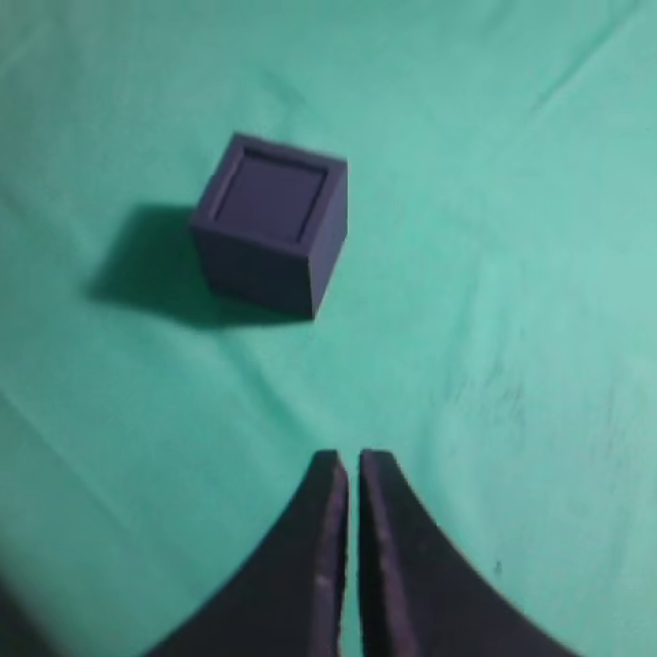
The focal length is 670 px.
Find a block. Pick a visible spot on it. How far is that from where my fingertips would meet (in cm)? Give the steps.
Where the fingertips would meet: pixel (345, 444), depth ~ 12.1 cm
Block: pixel (268, 196), depth ~ 42.6 cm
Ahead = object depth - fingertip depth = 42.6 - 12.1 = 30.5 cm
Right of the fingertips ~ -5.2 cm
Down from the fingertips ~ -9.4 cm
Distance = sqrt(ahead**2 + right**2 + down**2) = sqrt(30.5**2 + (-5.2)**2 + (-9.4)**2) = 32.3 cm
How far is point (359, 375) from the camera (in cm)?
45.3
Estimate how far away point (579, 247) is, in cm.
49.9
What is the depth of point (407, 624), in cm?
6.7
